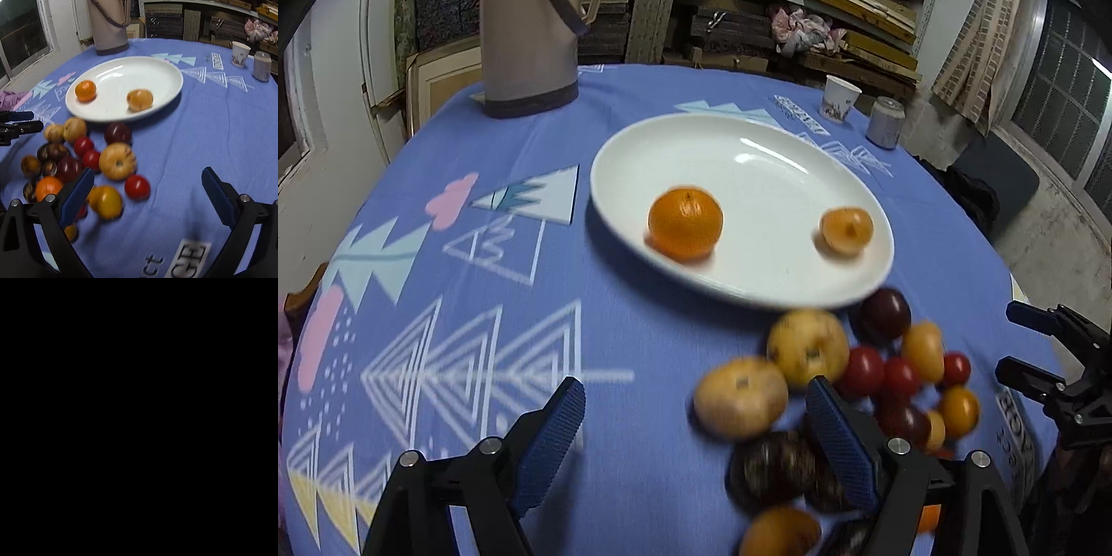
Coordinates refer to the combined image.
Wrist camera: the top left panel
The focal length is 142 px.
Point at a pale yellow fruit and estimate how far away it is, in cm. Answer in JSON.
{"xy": [140, 99], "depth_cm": 21.9}
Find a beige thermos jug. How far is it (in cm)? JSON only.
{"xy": [109, 18], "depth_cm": 39.4}
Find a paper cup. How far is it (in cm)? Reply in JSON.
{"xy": [240, 54], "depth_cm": 35.5}
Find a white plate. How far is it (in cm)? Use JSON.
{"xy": [140, 71], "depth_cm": 35.1}
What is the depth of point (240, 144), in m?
0.192
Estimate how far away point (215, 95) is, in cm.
27.9
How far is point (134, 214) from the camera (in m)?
0.143
